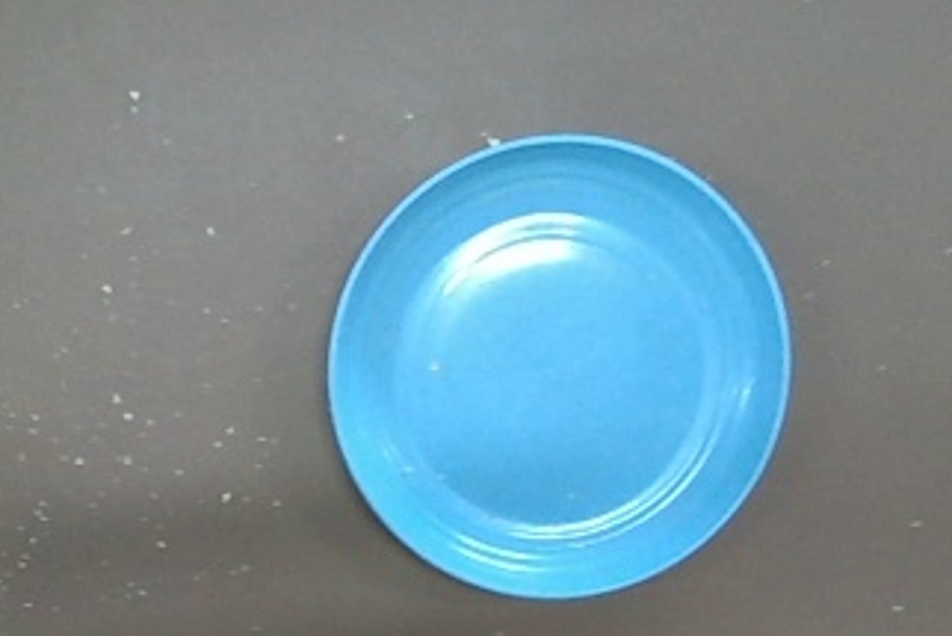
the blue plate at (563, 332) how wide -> I'd say 8 inches.
